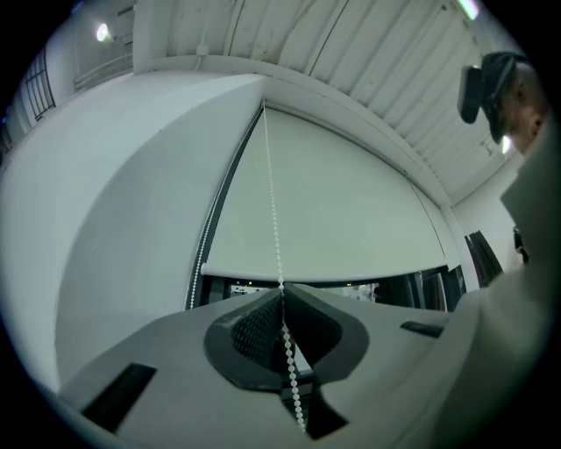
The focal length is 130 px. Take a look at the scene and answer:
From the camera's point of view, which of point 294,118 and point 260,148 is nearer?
point 260,148

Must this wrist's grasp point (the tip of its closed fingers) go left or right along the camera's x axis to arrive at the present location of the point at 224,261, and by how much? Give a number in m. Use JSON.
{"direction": "left", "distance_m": 0.112}

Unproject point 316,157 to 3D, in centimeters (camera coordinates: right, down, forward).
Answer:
(15.9, -29.0, 53.4)

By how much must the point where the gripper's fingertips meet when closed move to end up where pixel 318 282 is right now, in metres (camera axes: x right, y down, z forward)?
(0.074, 0.075, 0.154)

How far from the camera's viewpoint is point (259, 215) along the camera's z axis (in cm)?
30.6

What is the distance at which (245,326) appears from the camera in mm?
57

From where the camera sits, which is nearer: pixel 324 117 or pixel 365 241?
pixel 365 241

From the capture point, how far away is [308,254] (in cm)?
29.3

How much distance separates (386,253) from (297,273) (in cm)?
34.7

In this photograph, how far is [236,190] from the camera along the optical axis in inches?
12.59

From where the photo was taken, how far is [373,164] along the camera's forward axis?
0.79 meters

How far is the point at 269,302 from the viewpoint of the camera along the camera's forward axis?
3.16 inches

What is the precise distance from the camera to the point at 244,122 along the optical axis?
16.75 inches

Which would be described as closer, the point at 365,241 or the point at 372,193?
the point at 365,241

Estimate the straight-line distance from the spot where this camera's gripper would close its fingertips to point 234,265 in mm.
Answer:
157

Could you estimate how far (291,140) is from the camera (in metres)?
0.55

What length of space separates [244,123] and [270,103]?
50.8cm

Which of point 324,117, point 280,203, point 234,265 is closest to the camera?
point 234,265

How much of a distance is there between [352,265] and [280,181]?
309 mm

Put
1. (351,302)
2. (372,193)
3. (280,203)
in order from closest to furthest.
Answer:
1. (351,302)
2. (280,203)
3. (372,193)

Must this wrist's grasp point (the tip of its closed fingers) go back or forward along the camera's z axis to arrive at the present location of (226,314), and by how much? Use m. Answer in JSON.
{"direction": "back", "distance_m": 0.052}

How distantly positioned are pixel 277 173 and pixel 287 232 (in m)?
0.20

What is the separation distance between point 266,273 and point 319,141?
722 mm

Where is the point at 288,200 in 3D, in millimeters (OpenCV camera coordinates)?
(22, -63, 355)

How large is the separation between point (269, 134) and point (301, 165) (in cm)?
22.4

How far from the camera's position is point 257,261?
0.25 meters

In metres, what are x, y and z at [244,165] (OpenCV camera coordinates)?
(-0.110, -0.176, 0.373)
